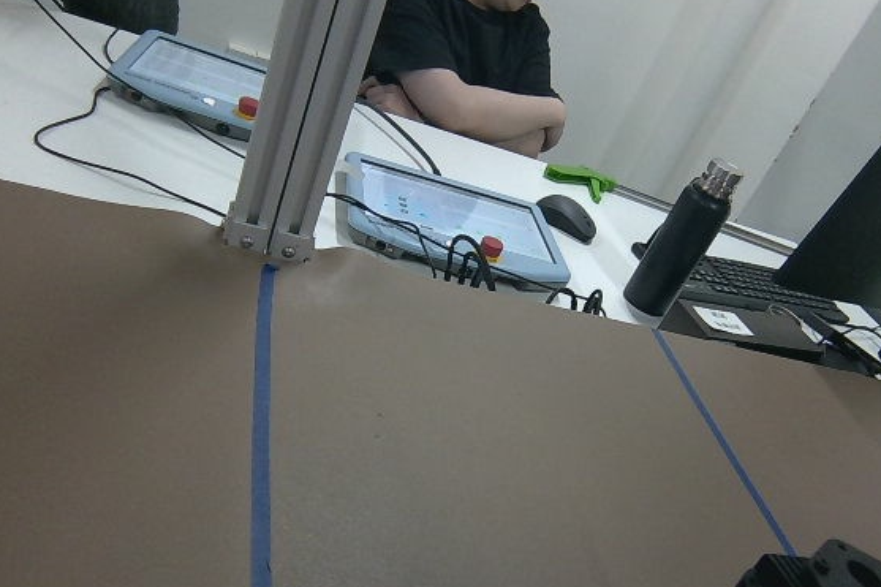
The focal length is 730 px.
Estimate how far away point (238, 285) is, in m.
0.548
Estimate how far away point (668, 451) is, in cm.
60.5
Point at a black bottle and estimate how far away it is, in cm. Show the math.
Position in the image: (693, 222)
Edges: (637, 309), (729, 165)
Apparent size = sqrt((729 - 637)**2 + (309 - 165)**2) = 171 px
Physical size ~ 23.0 cm
Depth = focal length * physical size / apparent size = 730 * 23.0 / 171 = 98.2 cm
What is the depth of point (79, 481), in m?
0.372
